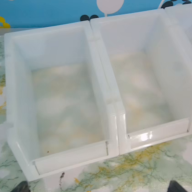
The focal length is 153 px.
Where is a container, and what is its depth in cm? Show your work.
Pixel: (105, 73)
Edge pixels: (120, 15), (154, 145)
Size in pixels = sqrt((154 - 120)**2 + (145 - 15)**2) = 134 px
Real size ~ 18.2 cm
Distance from the camera = focal length * real size / size in pixels = 153 * 18.2 / 134 = 20.8 cm
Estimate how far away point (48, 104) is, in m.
0.26
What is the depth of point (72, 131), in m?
0.24
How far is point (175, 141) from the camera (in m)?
0.25
